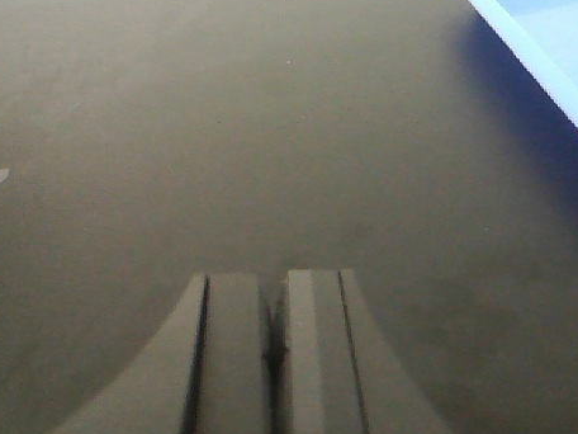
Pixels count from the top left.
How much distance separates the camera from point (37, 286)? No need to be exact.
12 inches.

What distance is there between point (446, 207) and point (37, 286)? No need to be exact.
8 inches.

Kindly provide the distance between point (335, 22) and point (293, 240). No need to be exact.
9 inches.

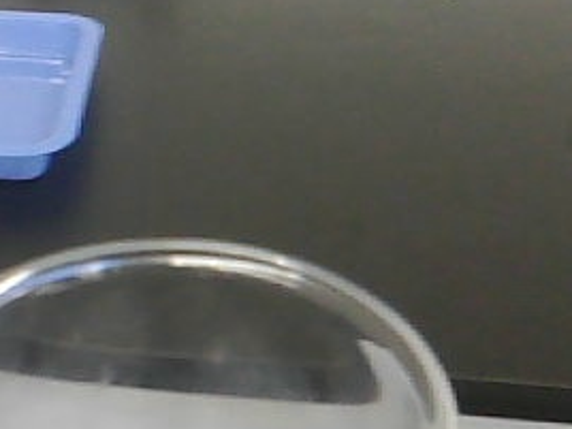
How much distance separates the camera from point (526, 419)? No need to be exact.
21 inches.

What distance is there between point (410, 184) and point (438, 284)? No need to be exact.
5 inches.

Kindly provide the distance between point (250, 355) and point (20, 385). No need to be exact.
1 inch.

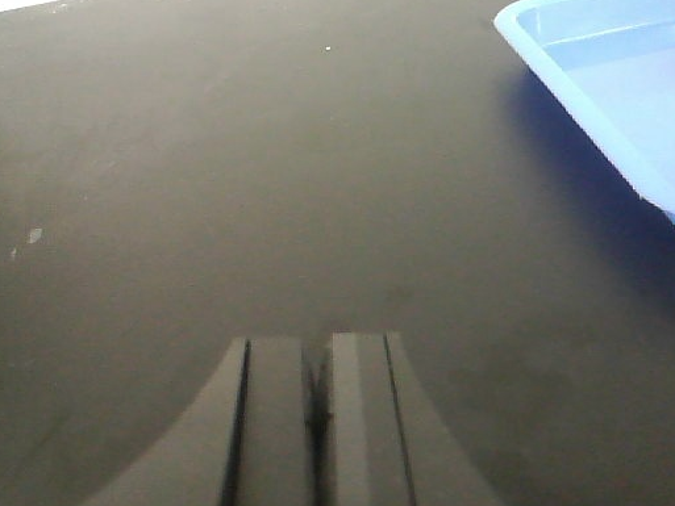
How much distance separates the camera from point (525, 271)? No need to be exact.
12 inches.

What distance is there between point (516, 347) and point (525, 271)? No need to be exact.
2 inches.

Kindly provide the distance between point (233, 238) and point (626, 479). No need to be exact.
8 inches.

